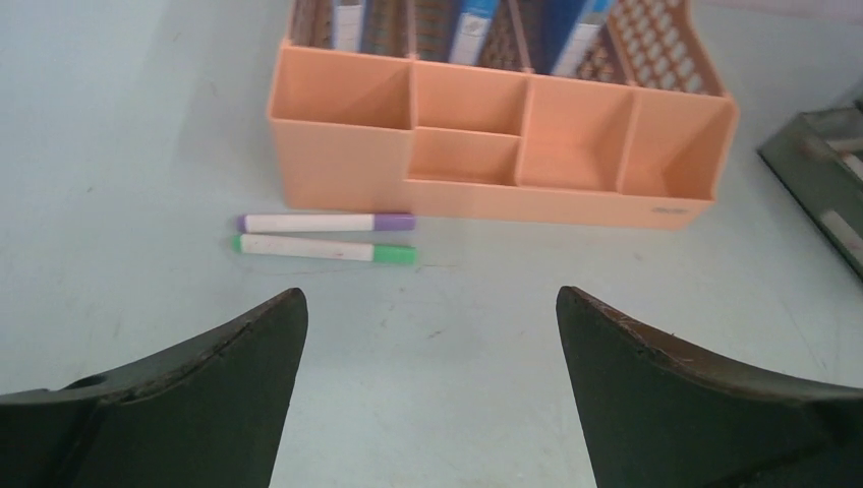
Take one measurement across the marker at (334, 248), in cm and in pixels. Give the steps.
Actual span: about 12.3 cm
Edge pixels: (233, 242), (416, 254)
Span in pixels = sqrt((416 - 233)^2 + (254 - 242)^2) = 183 px
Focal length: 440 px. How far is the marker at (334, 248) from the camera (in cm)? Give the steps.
Distance from the camera = focal length * actual span / span in pixels = 440 * 12.3 / 183 = 29.6 cm
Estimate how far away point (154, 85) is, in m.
0.347
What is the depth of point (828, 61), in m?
0.549
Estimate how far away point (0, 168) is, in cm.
29.2
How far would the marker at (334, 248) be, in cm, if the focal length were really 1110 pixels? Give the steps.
Distance from the camera = focal length * actual span / span in pixels = 1110 * 12.3 / 183 = 74.6 cm
